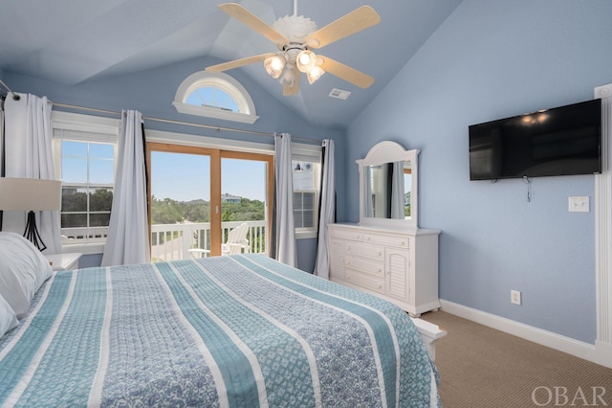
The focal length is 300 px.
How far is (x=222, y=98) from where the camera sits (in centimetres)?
386

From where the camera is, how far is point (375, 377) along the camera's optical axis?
3.81ft

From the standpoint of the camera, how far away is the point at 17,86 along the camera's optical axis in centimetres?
274

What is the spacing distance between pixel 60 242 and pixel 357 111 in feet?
12.6

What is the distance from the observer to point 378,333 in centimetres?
122

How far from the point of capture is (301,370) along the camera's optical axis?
1015 mm

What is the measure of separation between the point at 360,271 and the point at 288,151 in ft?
6.13

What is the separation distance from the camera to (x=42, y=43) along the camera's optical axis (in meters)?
2.39

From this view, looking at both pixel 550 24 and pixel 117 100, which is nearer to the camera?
pixel 550 24

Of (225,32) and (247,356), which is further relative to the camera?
(225,32)

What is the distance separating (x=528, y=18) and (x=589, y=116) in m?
1.09

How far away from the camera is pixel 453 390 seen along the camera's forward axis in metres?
1.95

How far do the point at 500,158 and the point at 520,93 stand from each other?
23.7 inches

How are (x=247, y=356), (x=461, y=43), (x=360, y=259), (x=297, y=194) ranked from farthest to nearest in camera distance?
(x=297, y=194)
(x=360, y=259)
(x=461, y=43)
(x=247, y=356)

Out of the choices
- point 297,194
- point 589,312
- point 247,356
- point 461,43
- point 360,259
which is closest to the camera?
point 247,356

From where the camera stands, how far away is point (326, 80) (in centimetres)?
365

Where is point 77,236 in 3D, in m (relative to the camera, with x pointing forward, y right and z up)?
(3.09, -2.37, -0.33)

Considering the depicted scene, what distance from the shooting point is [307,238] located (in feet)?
14.7

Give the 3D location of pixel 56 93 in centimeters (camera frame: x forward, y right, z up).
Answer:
(290, -243, 108)

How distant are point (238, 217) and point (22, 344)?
10.2 feet

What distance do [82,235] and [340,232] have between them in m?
3.01

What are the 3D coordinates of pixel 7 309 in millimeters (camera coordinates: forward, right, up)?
(1135, -1140, -403)

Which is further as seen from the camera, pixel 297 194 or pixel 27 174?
pixel 297 194
